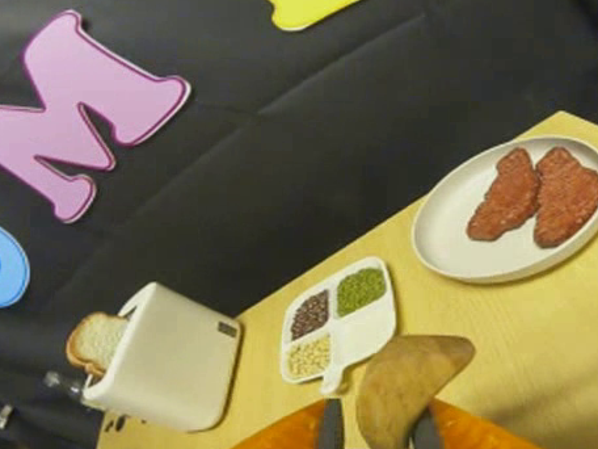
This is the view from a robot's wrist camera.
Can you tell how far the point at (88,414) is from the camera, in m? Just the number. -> 0.913
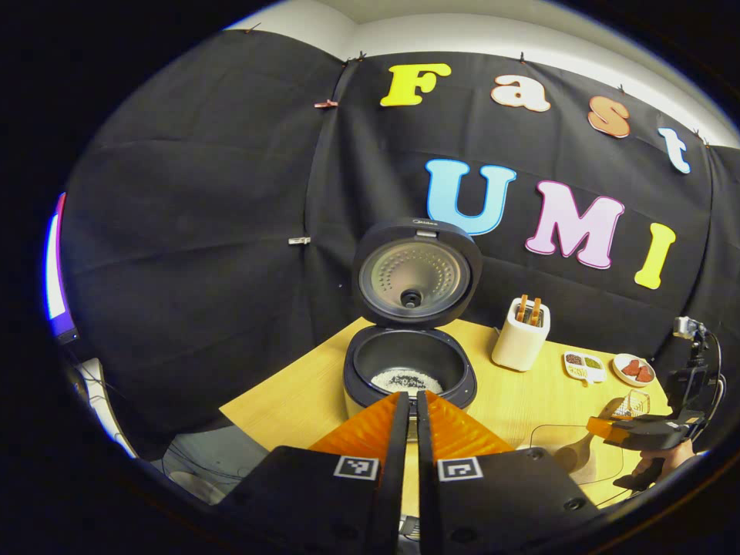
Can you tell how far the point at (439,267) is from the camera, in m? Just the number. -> 0.425
